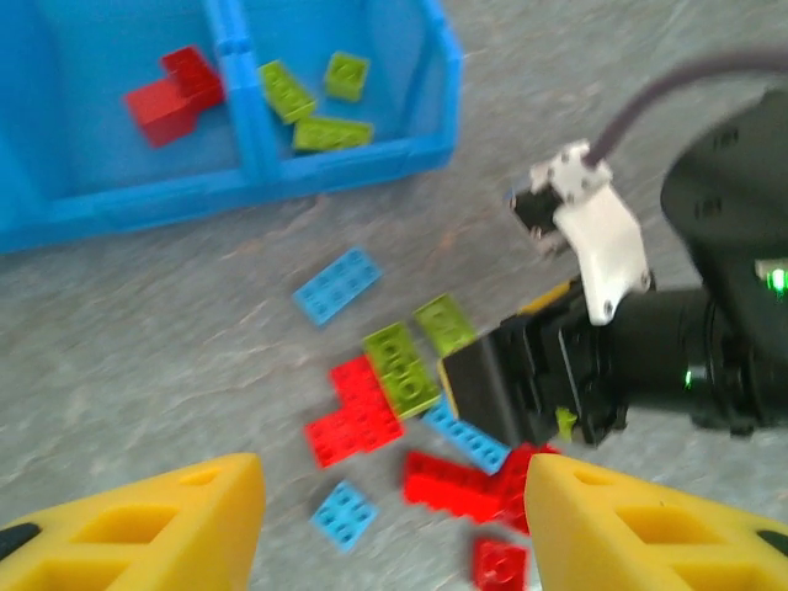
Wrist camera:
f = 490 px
**If the aim is to nudge the small light blue lego at (346, 514) so it ends up nearer the red lego at (499, 560), should the gripper contact the small light blue lego at (346, 514) on its right or left side from the camera's perspective? Format: JSON**
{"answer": "left"}

**If a spotlight sweeping sideways lit the red lego at (499, 560) first and then the small light blue lego at (346, 514), which way was it moving, right or left? Format: JSON**
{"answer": "left"}

